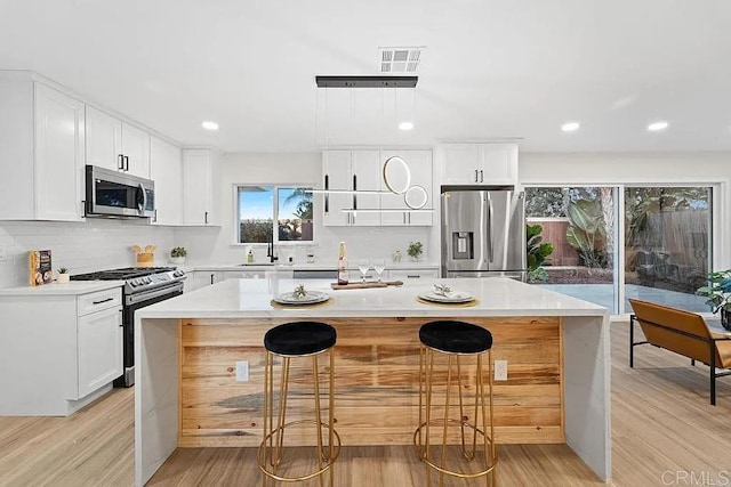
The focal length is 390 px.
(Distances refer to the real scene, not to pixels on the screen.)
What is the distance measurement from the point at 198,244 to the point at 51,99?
2602 millimetres

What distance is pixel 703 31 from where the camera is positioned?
224 centimetres

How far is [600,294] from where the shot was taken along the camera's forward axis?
18.2 feet

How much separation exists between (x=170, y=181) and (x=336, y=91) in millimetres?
2641

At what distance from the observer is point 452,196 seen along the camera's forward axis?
176 inches

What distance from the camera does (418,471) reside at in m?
2.07

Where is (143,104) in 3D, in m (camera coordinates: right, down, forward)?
(-1.94, -1.22, 3.38)

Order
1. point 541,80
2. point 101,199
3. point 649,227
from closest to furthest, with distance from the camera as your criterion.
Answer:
point 541,80 → point 101,199 → point 649,227

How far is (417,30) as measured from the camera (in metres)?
2.21

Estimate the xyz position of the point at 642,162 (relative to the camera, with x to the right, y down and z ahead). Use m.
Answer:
(3.83, -1.12, 5.36)

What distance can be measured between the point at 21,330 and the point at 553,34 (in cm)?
402

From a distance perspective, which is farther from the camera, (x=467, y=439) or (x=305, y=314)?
(x=467, y=439)

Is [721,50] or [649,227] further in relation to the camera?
[649,227]

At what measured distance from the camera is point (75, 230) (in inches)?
141

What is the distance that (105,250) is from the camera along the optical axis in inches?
156

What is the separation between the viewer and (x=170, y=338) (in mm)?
2244

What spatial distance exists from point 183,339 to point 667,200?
6.30m

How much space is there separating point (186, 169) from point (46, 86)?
206cm

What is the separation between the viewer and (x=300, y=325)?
6.64 feet

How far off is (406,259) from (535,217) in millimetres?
1934

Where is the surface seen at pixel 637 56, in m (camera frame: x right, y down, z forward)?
(1.79, -1.23, 2.54)

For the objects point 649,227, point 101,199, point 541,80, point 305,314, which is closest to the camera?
point 305,314

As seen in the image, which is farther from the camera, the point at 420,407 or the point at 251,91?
the point at 251,91
